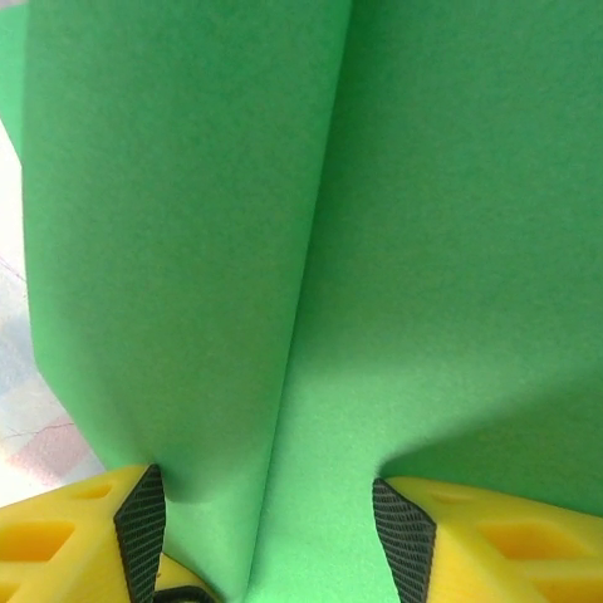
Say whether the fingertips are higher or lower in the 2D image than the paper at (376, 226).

The fingertips are lower in the 2D image.

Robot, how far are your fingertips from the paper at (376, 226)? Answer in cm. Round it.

I estimate 6cm.

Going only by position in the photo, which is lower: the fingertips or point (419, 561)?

Point (419, 561) is lower in the photo.

